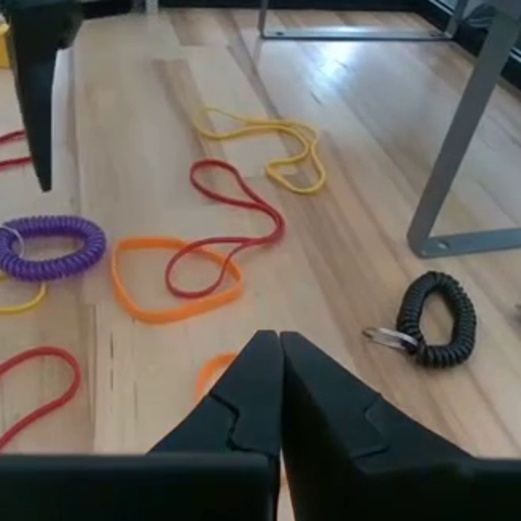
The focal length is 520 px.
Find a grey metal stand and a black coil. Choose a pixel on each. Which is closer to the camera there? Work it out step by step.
Grey metal stand: pixel (489, 241), depth ~ 29.6 cm
Black coil: pixel (434, 356), depth ~ 22.1 cm
Compare the depths: 22.1 < 29.6
Closer to the camera: black coil
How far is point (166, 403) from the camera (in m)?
0.202
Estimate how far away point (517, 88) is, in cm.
46.7
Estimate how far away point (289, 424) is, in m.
0.087
